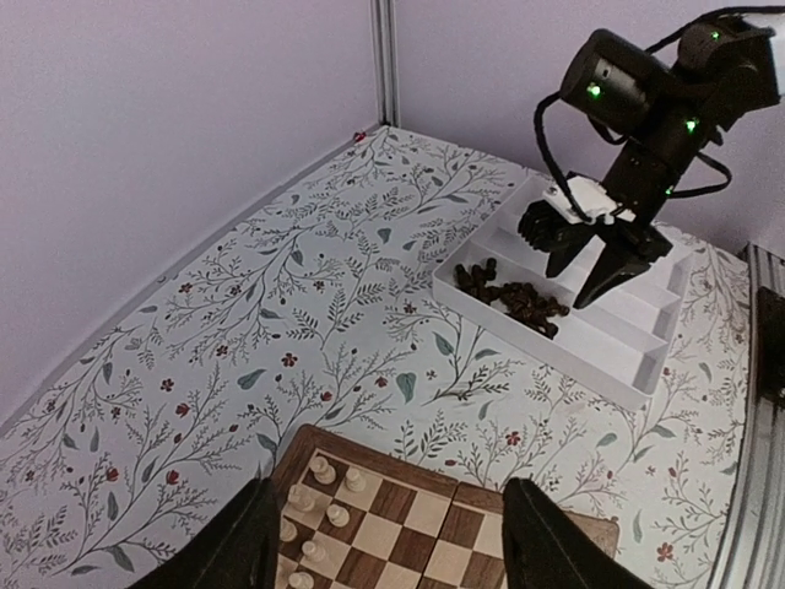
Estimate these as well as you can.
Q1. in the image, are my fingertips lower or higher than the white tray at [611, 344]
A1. Lower

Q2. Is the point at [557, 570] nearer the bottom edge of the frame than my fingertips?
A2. Yes

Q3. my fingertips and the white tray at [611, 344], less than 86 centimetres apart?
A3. Yes

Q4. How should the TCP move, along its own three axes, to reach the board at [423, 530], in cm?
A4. Right: 2.6 centimetres, down: 20.0 centimetres, forward: 11.3 centimetres

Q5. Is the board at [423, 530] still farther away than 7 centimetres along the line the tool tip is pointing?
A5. Yes

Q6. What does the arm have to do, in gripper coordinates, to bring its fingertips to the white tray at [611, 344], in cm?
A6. Right: 24.3 centimetres, down: 14.6 centimetres, forward: 28.6 centimetres

